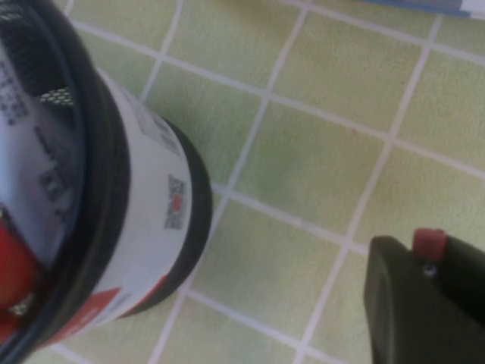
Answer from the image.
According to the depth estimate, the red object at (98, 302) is 10.8 centimetres from the camera.
